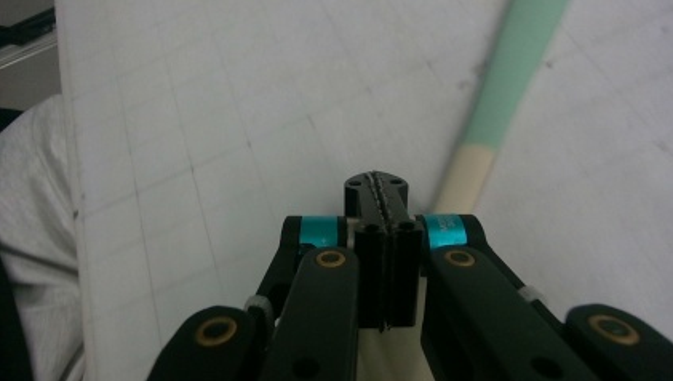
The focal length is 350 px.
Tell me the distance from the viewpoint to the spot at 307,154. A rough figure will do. 12 cm
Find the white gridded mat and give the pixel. 199,119
